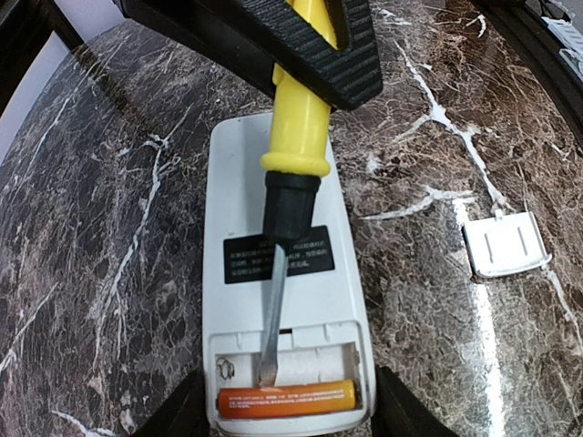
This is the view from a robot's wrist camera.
Query: So how far is the spot at x=309, y=88 from the spot at x=368, y=294, in centimeters? Round it. Don't use digits.
Result: Eleven centimetres.
Query: Please determine how far apart the spot at x=33, y=289 and the spot at x=126, y=278 are. Answer in centimeters. Round it. Don't use digits.
Result: Twelve centimetres.
Query: Give the depth of the spot at x=368, y=294 relative to the camera. Answer in centimeters. Round it. Don't use digits.
Result: Fifteen centimetres.
Query: camera to the spot at x=257, y=218 distance pls
Answer in centimeters. Round it. Don't use digits.
Result: Eleven centimetres.
Query: What distance is the spot at x=33, y=289 from the camera at, in centimeters? Round it. Don't use digits.
Result: Twenty-two centimetres.
